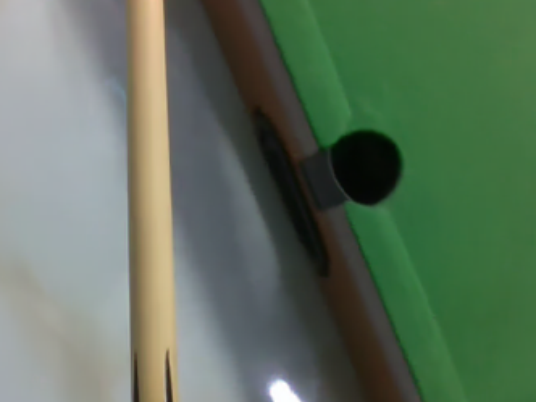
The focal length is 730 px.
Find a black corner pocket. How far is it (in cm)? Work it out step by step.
Location: (365, 154)
Opposite edges: (365, 131), (365, 204)
Span in the image = 204 - 131 = 73 px
True span ≈ 3.4 cm
Distance = focal length · true span / span in the image = 730 · 3.4 / 73 = 34.0 cm
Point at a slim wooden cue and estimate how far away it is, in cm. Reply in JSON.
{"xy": [150, 215], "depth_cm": 16.5}
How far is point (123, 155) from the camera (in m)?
0.379
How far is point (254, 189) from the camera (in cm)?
38.6
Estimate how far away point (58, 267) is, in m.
0.383
